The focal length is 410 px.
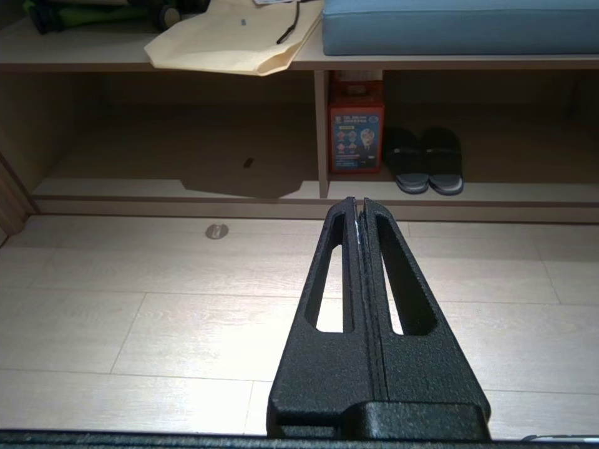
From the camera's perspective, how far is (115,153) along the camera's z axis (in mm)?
1228

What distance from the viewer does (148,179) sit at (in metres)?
1.129

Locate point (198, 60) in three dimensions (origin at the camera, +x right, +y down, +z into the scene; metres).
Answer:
(-0.191, -0.311, 0.781)

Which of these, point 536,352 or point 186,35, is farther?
point 186,35

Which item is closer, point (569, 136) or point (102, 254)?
point (102, 254)

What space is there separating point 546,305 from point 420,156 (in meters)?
0.474

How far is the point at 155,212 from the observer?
3.633 feet

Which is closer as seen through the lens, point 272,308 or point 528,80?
point 272,308

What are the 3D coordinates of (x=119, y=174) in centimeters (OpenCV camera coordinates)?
(-49.5, -13.7, 114.9)

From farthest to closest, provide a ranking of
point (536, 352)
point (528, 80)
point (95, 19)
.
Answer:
point (528, 80), point (95, 19), point (536, 352)

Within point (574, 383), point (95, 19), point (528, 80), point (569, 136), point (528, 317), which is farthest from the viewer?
point (528, 80)

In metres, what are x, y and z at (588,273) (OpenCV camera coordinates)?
(0.665, 0.113, 0.890)

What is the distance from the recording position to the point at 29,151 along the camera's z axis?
110.8 cm

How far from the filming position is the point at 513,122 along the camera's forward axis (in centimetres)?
120.6

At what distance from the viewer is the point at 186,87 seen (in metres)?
1.388

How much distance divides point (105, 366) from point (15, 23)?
865 millimetres

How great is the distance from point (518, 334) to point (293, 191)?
614mm

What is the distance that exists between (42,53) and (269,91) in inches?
25.92

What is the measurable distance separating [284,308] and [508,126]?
0.878 meters

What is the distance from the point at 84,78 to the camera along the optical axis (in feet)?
4.318

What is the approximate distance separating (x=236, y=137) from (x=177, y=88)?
324mm

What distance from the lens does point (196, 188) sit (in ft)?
3.581

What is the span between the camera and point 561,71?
3.959 ft
